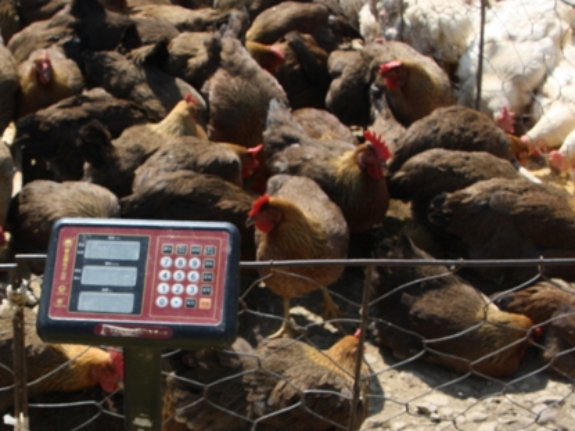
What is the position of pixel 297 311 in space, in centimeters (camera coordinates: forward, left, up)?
(544, -5, -47)

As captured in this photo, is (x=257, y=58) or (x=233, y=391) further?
(x=257, y=58)

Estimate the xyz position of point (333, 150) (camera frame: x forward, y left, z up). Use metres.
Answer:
(5.69, -0.22, 0.32)

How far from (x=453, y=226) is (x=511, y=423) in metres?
1.18

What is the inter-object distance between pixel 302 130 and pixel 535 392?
1.87m

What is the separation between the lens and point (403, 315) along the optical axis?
16.6 ft

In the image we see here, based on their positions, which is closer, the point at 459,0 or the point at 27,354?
the point at 27,354

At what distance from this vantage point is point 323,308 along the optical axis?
545 centimetres

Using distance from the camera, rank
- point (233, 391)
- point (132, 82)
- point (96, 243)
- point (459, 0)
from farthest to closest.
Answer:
point (459, 0)
point (132, 82)
point (233, 391)
point (96, 243)

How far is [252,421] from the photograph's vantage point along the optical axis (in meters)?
3.83

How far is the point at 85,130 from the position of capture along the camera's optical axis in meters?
5.38

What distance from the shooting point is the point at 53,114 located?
5746 mm

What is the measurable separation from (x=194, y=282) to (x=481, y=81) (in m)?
4.73

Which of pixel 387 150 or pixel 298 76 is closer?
pixel 387 150

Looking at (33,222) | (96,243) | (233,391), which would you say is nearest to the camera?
(96,243)

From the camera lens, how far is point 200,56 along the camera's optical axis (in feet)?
21.4

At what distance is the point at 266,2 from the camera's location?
24.2ft

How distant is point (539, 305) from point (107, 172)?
2.15 m

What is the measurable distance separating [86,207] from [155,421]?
8.51 feet

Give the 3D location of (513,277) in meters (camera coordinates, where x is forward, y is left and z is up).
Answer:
(5.56, -1.10, -0.31)

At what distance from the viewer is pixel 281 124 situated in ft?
19.3

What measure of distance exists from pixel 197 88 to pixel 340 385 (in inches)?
117

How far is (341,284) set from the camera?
5.69 meters
